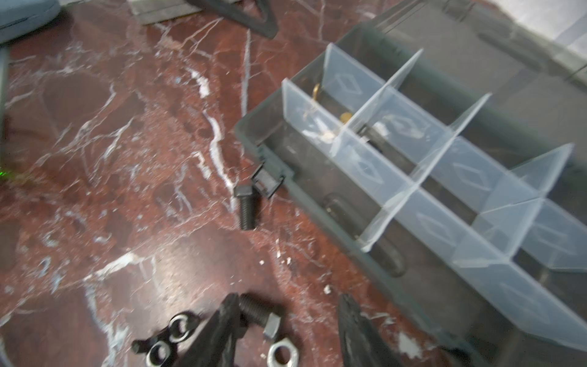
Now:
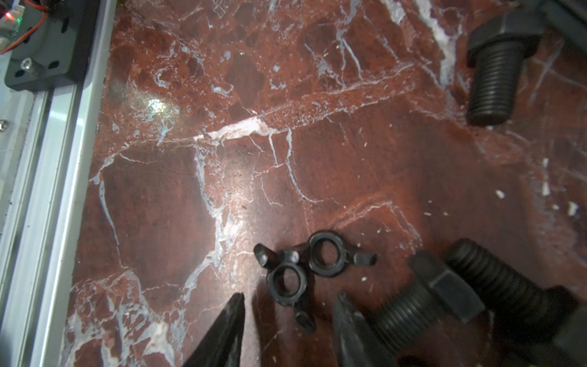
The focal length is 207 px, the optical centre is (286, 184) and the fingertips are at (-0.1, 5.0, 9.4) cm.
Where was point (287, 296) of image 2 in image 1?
[159, 364]
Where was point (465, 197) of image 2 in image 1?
[247, 268]
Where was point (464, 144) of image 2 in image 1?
[244, 240]
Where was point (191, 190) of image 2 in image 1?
[86, 319]
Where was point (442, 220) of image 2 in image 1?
[239, 284]
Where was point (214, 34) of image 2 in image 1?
[92, 198]
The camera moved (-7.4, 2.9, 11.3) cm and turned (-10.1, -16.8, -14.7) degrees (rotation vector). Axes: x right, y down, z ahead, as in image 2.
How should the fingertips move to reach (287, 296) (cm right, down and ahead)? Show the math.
Same point in image 1: (159, 364)
Lens distortion: small
Corrected for the turn = (159, 364) rotated by (10.1, 16.8, 14.7) degrees = (213, 269)
Disparity in x = 213 − 287 = -74 px
Pixels from centre = 213 − 286 = -73 px
Depth = (focal length × move right − pixels from centre × move ahead) ÷ disparity = (207 × (-7.4) − (-73) × 11.3) ÷ (-74) = (-1531.8 − (-824.9)) ÷ (-74) = -706.9 ÷ (-74) = 9.6 cm
Right of the camera ≈ 0.1 cm
Down from the camera ≈ 4.8 cm
From the fingertips = (right, down, depth) − fingertips = (0.1, 4.8, 9.6) − (-0.1, 5.0, 9.4) = (0.2, -0.2, 0.2) cm
Would the fingertips close on that exact spot? yes
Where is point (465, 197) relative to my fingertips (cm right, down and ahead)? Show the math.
Same point in image 1: (247, 268)
Lens distortion: small
Corrected for the turn = (247, 268) rotated by (10.1, 16.8, 14.7) degrees = (294, 223)
Disparity in x = 294 − 465 = -171 px
Pixels from centre = 294 − 286 = 8 px
Depth = (focal length × move right − pixels from centre × move ahead) ÷ disparity = (207 × (-7.4) − 8 × 11.3) ÷ (-171) = (-1531.8 − 90.4) ÷ (-171) = -1622.2 ÷ (-171) = 9.5 cm
Right of the camera = (x − centre x) × depth ÷ focal length = (465 − 286) × 9.5 ÷ 207 = 8.2 cm
Down from the camera = (y − centre y) × depth ÷ focal length = (197 − 184) × 9.5 ÷ 207 = 0.6 cm
From the fingertips = (right, down, depth) − fingertips = (8.2, 0.6, 9.5) − (-0.1, 5.0, 9.4) = (8.3, -4.4, 0.1) cm
Would the fingertips close on that exact spot? no
